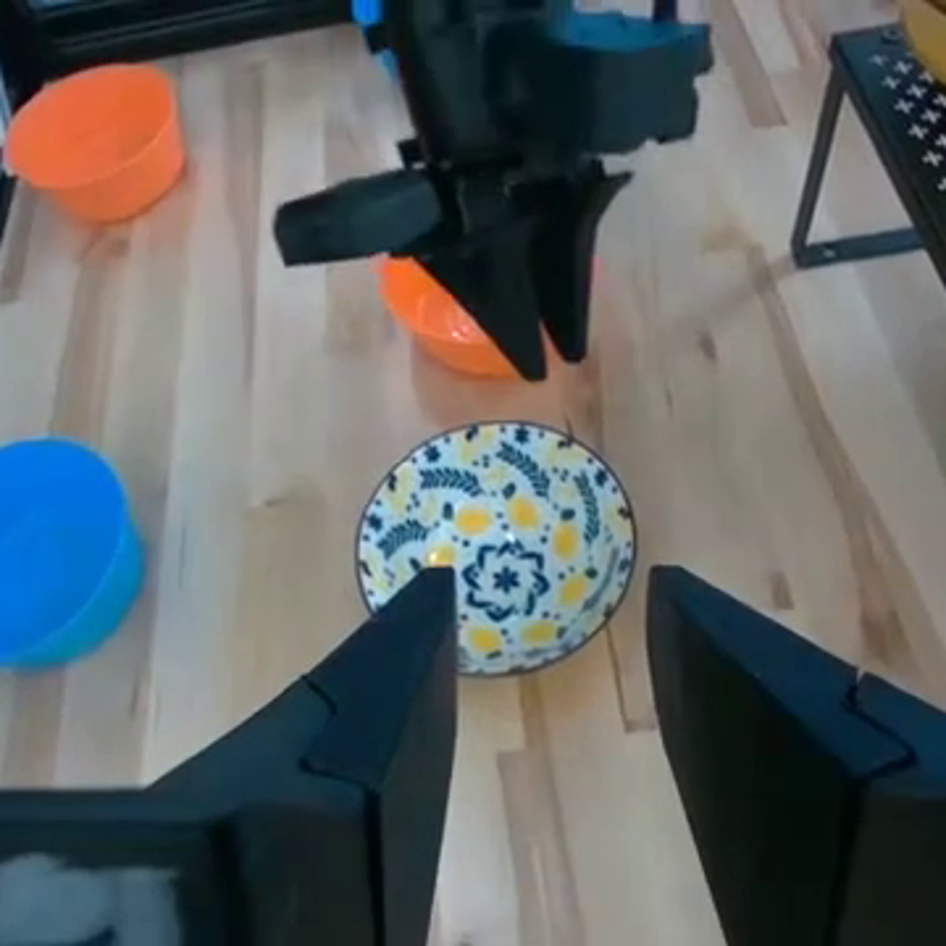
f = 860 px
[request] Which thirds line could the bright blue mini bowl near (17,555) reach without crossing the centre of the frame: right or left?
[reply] left
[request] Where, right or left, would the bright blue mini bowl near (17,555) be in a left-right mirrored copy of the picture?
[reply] right
